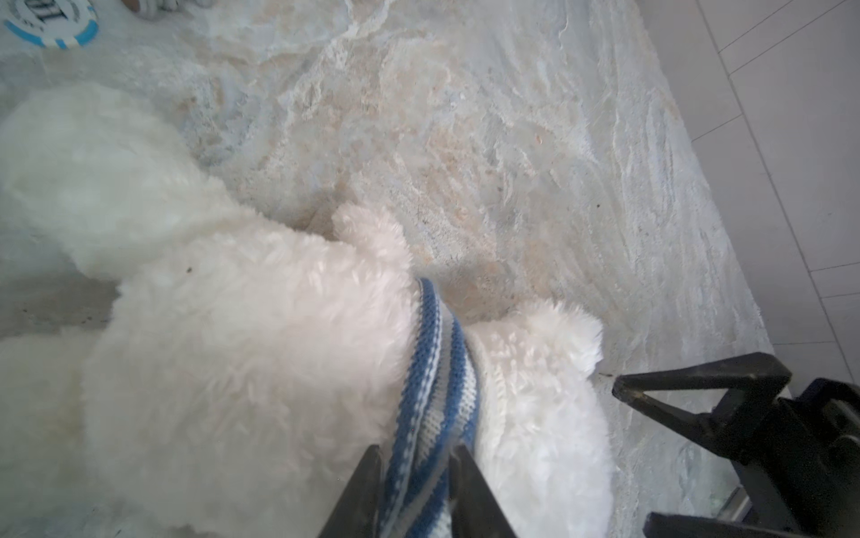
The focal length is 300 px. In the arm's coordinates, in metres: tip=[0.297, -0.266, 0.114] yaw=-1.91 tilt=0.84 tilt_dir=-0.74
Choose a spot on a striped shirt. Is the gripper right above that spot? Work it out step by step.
Striped shirt: pixel (435, 372)
Where the gripper would land: (412, 460)
Offset right in the picture ≈ 0.010 m
Offset up in the picture ≈ 0.025 m
Picture right, in the arm's axes = (cos(yaw), sin(yaw)) = (cos(-1.91), sin(-1.91)) = (-0.333, -0.943)
Picture up, in the arm's axes = (-sin(yaw), cos(yaw)) = (0.943, -0.333)
Move = offset right × picture right + offset up × picture up = 0.010 × (-0.333, -0.943) + 0.025 × (0.943, -0.333) = (0.020, -0.018) m
New position = tip + move = (0.297, -0.266) + (0.020, -0.018) = (0.317, -0.284) m
Distance to move = √(0.020² + (-0.018)²) = 0.027 m
Lined up (within 0.02 m)? 0.027 ≥ 0.02, so no
